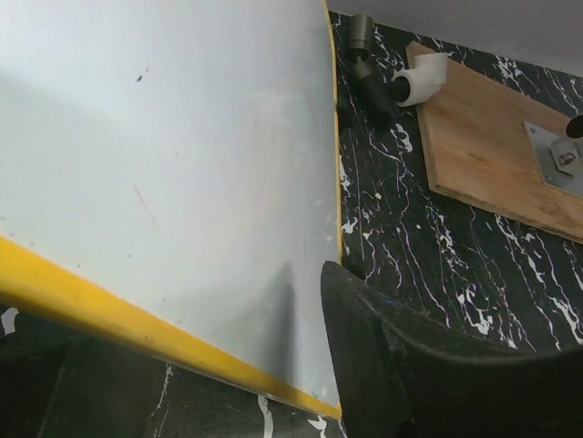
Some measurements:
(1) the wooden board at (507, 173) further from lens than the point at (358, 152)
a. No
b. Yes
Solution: b.
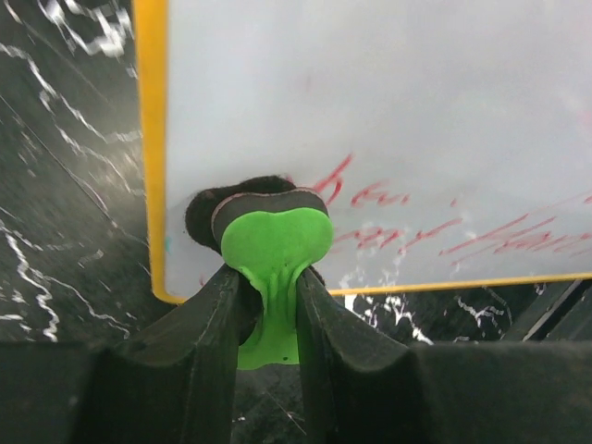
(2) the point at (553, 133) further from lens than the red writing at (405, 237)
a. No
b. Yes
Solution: a.
